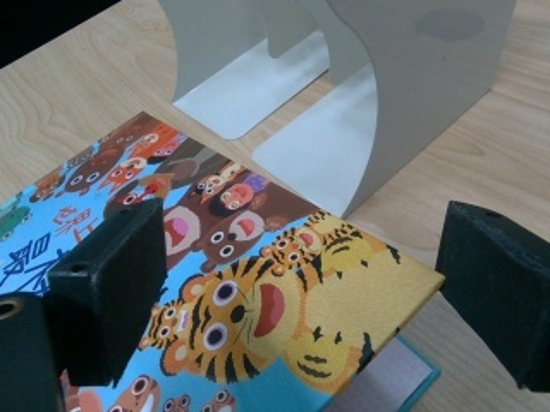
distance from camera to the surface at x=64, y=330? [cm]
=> 6.5 centimeters.
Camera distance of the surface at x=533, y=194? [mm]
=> 184 millimeters.
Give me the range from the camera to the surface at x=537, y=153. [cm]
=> 19.8 centimeters.
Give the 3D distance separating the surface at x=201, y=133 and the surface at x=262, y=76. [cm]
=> 7.3 centimeters.
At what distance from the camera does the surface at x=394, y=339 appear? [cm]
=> 15.6 centimeters.
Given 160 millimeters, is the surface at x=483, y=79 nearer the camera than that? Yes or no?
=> No.
